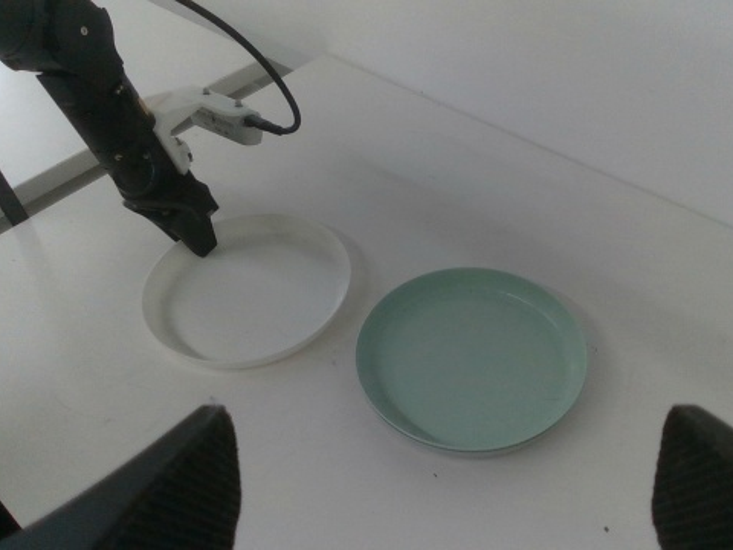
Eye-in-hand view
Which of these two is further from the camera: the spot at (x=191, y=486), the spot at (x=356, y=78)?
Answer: The farther one is the spot at (x=356, y=78).
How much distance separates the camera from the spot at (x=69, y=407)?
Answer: It's about 58 cm away.
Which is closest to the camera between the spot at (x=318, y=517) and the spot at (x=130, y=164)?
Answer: The spot at (x=318, y=517), by the look of it.
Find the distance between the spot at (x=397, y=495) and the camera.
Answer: That's 50 cm.
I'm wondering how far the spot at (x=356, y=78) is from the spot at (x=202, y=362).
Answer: 46 cm or so.
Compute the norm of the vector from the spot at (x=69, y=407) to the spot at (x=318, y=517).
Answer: ~23 cm
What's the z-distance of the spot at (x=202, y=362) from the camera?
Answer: Roughly 59 cm from the viewpoint.
